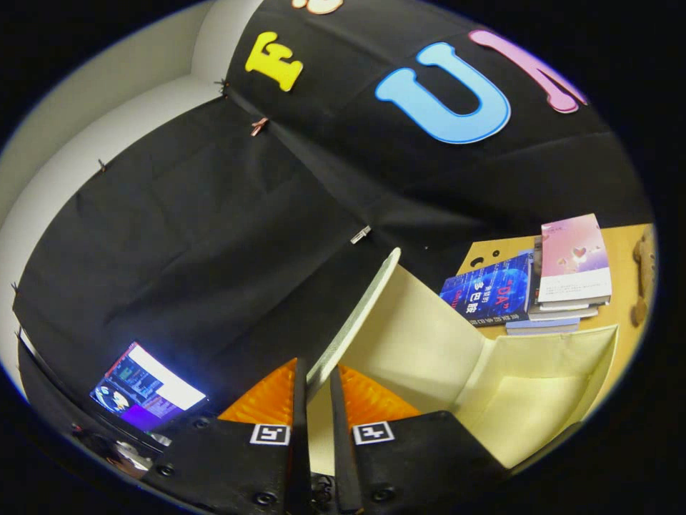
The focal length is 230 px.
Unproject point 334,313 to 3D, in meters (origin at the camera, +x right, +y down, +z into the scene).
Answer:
(-0.032, 0.248, 0.882)

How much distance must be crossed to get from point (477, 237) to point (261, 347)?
3.074ft

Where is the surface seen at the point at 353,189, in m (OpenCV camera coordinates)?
(0.048, -0.329, 0.952)

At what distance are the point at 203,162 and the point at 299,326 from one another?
865 mm

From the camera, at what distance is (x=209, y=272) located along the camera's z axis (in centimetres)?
73.4

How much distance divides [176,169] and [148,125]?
0.54 metres

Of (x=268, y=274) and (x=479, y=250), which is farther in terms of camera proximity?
(x=268, y=274)

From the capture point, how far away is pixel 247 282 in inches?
31.03

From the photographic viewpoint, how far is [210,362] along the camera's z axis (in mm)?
677

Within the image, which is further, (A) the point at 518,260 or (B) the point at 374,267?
(B) the point at 374,267

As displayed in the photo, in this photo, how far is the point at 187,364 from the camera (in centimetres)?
63.8

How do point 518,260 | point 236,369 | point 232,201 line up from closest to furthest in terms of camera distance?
1. point 518,260
2. point 236,369
3. point 232,201

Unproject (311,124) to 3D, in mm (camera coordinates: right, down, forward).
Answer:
(-111, -615, 799)

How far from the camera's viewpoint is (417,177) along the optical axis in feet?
2.47

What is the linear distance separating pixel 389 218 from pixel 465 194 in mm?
355

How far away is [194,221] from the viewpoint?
0.74 metres

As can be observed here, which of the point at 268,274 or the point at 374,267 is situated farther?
the point at 374,267

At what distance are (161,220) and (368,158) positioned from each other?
0.83 metres

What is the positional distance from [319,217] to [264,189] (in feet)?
0.85

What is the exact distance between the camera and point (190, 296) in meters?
0.70

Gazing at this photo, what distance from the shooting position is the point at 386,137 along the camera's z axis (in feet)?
2.23

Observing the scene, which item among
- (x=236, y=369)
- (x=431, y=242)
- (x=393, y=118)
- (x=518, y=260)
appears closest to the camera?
(x=518, y=260)

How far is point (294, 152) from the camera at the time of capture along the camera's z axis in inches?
36.42
